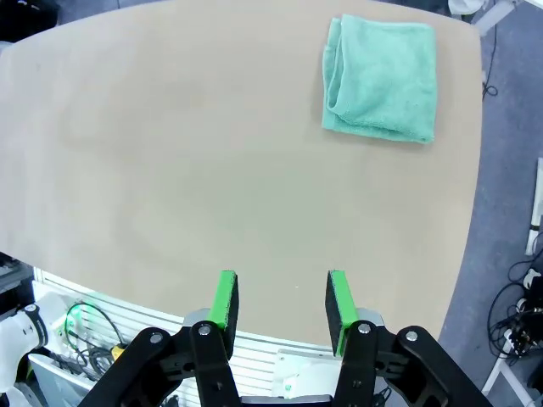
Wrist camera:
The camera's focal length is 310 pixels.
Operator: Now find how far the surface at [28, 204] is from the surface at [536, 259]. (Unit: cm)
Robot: It's about 212.0cm.
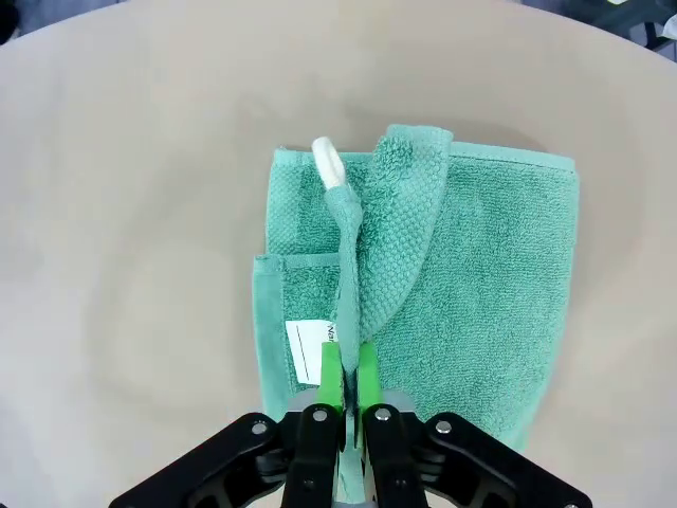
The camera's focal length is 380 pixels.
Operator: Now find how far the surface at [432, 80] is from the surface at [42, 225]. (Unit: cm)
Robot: It's about 28.4cm.
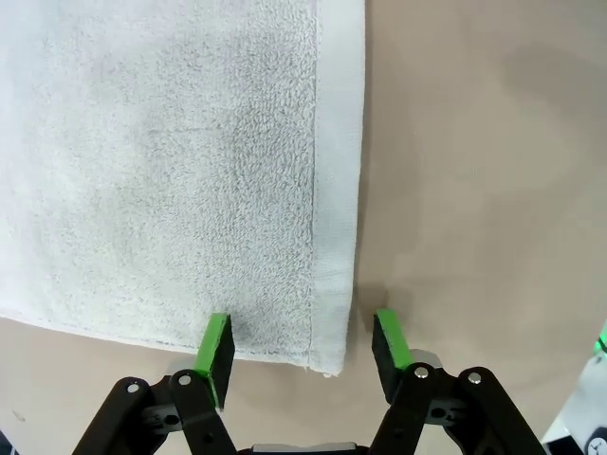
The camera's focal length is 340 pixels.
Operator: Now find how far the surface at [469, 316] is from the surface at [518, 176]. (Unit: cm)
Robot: It's about 6.9cm.
